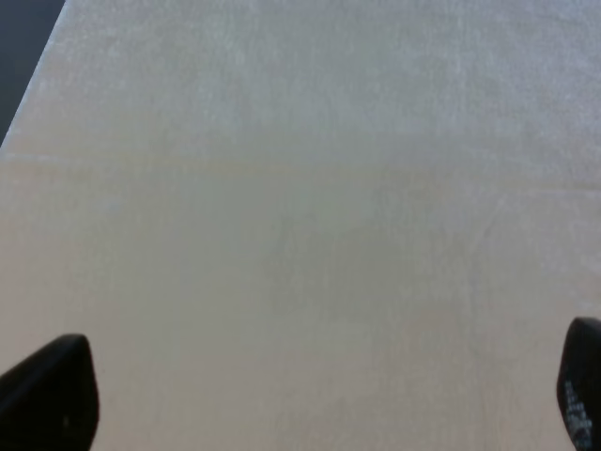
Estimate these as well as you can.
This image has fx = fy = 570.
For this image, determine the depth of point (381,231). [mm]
Roughly 399 millimetres.
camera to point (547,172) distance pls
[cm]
Roughly 42.6 centimetres.
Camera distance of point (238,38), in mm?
Roughly 502 millimetres.
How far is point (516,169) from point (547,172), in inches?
Roughly 0.9 inches.
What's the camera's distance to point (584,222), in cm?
Roughly 40.3 centimetres.
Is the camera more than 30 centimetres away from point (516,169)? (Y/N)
Y.
